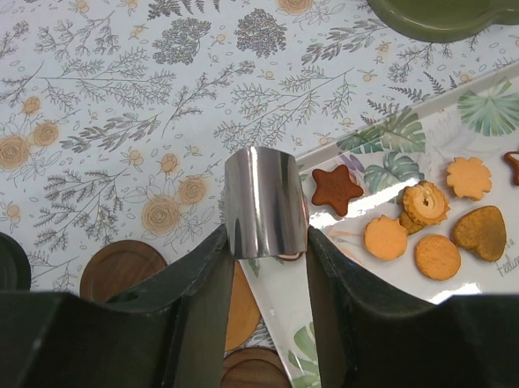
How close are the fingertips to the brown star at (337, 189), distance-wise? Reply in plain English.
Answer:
It's 19.2 cm.
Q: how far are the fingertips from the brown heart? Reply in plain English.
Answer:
I estimate 26.0 cm.
